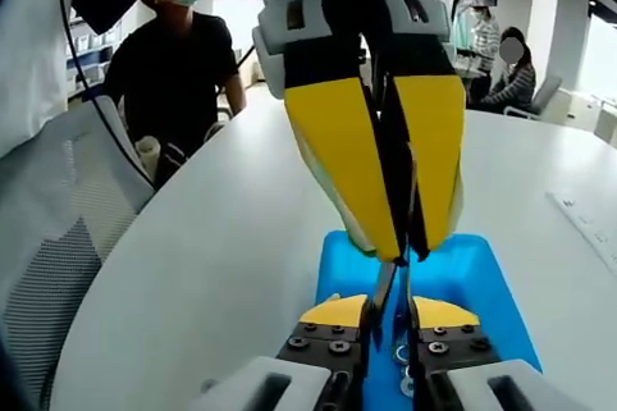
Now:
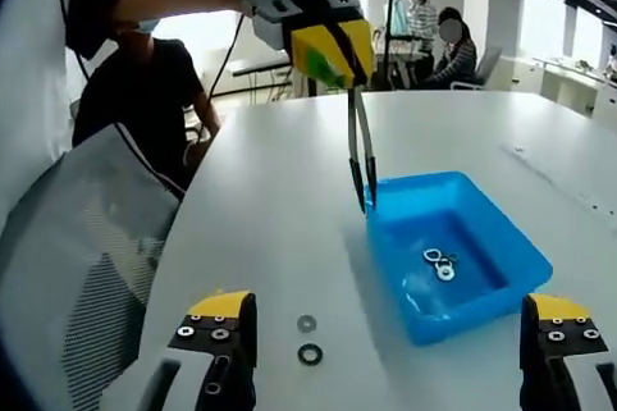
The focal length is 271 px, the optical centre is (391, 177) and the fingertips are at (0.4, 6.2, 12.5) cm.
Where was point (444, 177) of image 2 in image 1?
[461, 242]
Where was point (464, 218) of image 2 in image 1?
[469, 296]
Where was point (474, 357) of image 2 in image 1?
out of view
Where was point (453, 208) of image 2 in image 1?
[460, 282]
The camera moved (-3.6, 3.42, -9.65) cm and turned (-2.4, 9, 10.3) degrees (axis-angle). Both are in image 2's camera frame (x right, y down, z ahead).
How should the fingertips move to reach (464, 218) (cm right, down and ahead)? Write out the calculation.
Match in image 1: (469, 296)
Lens distortion: too large to triangulate
Estimated depth ≈ 30.4 cm
Right of the camera ≈ 8.5 cm
Down from the camera ≈ 4.7 cm
From the fingertips = (right, down, depth) - fingertips = (8.5, 4.7, 30.4) - (0.4, 6.2, 12.5) = (8.1, -1.5, 17.9) cm
Between the fingers? no
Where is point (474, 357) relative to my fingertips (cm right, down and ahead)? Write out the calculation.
Match in image 1: out of view, so can't triangulate
Estimated depth ≈ 16.8 cm
Right of the camera ≈ 6.4 cm
Down from the camera ≈ 13.9 cm
From the fingertips = (right, down, depth) - fingertips = (6.4, 13.9, 16.8) - (0.4, 6.2, 12.5) = (6.0, 7.7, 4.3) cm
Between the fingers? no
